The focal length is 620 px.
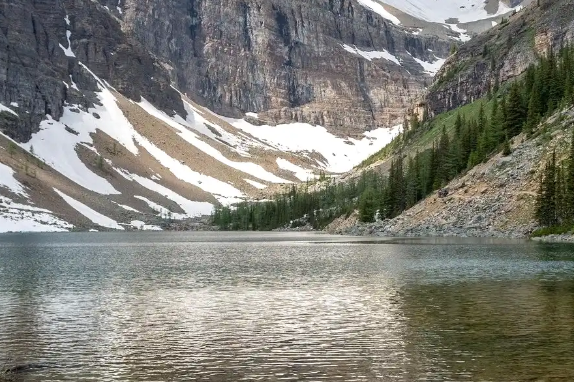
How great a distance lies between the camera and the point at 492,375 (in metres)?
17.3

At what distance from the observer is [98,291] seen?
45.3m

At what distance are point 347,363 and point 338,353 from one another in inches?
63.1

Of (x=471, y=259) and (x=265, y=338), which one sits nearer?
(x=265, y=338)

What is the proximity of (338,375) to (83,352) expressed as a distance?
10.2 meters

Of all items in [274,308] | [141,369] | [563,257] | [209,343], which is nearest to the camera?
[141,369]

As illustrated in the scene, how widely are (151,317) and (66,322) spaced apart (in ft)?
12.1

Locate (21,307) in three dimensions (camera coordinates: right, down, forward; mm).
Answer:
(-13839, 6381, 36784)

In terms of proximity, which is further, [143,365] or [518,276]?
[518,276]

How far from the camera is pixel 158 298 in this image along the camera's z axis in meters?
40.1

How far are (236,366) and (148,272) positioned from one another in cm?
4099

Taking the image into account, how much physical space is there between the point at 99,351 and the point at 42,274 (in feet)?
122

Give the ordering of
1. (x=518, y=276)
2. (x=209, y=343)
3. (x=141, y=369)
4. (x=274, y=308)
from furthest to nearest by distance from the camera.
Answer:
1. (x=518, y=276)
2. (x=274, y=308)
3. (x=209, y=343)
4. (x=141, y=369)

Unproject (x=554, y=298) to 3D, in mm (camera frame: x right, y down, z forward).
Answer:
(14810, 5977, 32348)

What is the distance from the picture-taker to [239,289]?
144ft

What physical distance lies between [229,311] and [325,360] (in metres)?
13.7

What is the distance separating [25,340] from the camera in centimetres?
2669

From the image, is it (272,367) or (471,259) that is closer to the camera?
(272,367)

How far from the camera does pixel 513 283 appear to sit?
39.9m

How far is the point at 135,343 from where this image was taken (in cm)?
2549

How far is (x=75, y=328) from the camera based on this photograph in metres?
29.6

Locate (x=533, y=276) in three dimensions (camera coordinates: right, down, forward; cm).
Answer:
(1831, 634, 4359)

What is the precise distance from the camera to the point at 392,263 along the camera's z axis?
60.8m
